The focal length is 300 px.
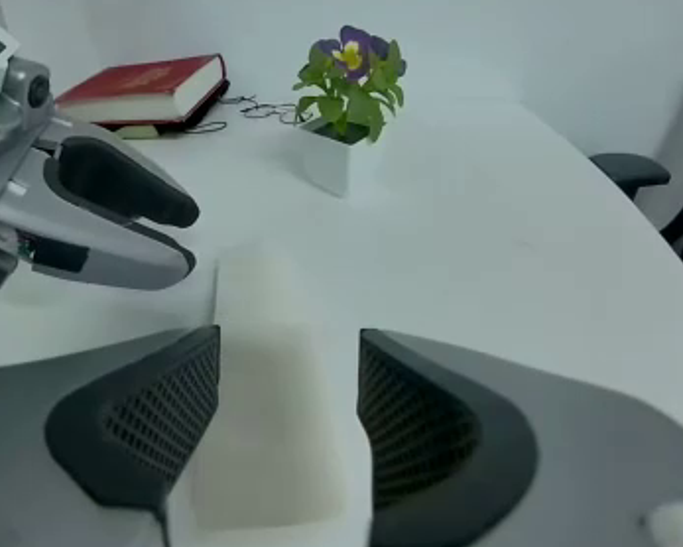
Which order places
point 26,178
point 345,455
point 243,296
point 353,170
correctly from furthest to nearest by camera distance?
point 353,170 > point 243,296 > point 345,455 > point 26,178

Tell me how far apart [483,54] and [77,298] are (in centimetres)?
65.5

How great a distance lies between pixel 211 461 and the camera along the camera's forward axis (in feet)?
0.479

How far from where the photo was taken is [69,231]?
0.313ft

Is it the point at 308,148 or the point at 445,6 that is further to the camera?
the point at 445,6

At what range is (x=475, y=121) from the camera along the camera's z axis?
413 mm

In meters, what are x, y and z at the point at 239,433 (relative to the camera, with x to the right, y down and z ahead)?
(-0.052, 0.090, 0.156)

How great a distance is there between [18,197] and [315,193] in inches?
10.00

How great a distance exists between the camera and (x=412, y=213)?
0.281 metres

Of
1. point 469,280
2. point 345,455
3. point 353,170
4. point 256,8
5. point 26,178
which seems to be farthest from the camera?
point 256,8

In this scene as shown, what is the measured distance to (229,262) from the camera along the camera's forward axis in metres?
0.230

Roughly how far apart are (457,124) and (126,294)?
18.51 inches

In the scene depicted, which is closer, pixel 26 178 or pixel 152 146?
pixel 26 178

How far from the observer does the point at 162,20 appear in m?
0.339

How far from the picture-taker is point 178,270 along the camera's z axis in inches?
5.51

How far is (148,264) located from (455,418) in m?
0.135

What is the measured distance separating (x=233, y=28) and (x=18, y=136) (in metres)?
0.453

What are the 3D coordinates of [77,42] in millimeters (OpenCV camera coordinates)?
(-486, -403, 303)

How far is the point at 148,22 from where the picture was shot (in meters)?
0.338

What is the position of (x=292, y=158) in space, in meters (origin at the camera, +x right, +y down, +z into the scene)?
(-0.059, -0.142, 0.346)

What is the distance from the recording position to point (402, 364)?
8.0 centimetres

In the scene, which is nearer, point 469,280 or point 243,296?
point 243,296

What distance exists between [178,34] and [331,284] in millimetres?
526
